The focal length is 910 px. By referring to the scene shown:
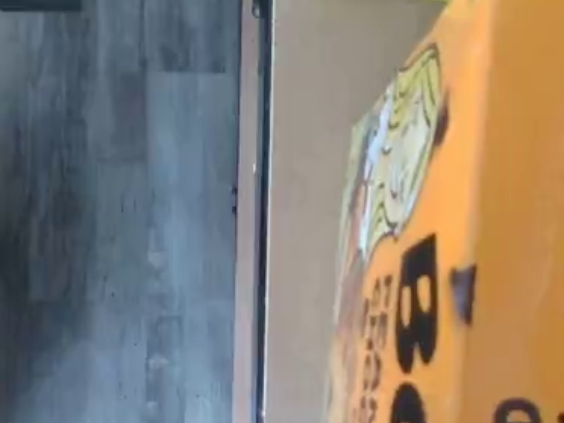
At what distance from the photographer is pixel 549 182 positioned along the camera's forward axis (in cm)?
12.5

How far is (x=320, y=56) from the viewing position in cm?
27.7

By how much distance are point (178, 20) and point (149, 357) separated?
370 millimetres

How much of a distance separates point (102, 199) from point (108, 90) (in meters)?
0.119

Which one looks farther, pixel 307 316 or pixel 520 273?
pixel 307 316

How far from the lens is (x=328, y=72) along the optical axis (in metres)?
0.277

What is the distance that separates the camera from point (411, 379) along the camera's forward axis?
140mm

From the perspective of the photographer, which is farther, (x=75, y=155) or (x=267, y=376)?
(x=75, y=155)

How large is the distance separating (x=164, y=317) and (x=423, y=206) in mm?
862

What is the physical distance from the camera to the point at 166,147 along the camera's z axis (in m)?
1.007

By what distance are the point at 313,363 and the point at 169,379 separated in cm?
73.7

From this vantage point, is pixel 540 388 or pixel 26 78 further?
pixel 26 78

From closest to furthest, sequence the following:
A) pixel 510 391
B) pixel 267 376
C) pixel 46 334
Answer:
pixel 510 391 < pixel 267 376 < pixel 46 334

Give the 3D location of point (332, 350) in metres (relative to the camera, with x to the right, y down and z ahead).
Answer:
(0.014, 0.037, 0.243)

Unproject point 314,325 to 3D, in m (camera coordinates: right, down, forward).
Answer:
(0.010, 0.034, 0.270)

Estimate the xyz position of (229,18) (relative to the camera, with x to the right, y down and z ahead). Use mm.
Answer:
(-58, -213, 1027)

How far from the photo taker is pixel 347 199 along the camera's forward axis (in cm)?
25.6

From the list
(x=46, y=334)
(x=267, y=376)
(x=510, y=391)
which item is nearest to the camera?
(x=510, y=391)

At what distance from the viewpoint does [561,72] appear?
0.414 ft

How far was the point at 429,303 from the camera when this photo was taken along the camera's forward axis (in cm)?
13.4

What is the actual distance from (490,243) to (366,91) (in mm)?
158

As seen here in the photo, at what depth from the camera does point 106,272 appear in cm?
98.8

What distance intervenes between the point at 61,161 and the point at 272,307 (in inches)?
30.26
